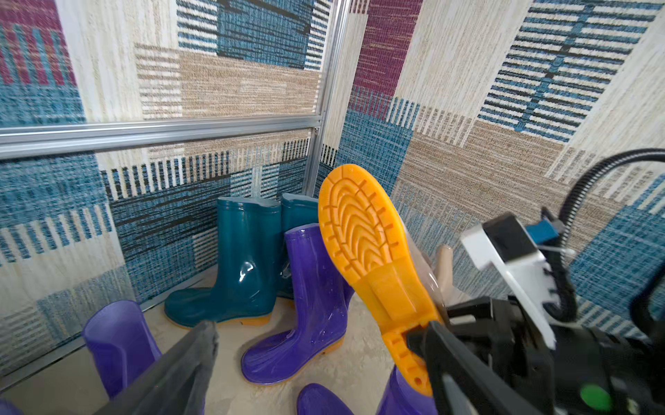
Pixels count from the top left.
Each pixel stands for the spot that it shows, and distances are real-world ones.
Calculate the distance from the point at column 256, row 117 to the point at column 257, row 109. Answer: 0.7 in
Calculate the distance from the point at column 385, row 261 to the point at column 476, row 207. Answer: 18.6 in
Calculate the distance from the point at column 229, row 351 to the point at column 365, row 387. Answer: 11.7 in
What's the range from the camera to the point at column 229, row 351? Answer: 19.4 in
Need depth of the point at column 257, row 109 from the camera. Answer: 23.0 in
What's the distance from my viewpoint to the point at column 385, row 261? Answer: 8.7 in
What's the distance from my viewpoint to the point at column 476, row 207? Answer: 22.3 in
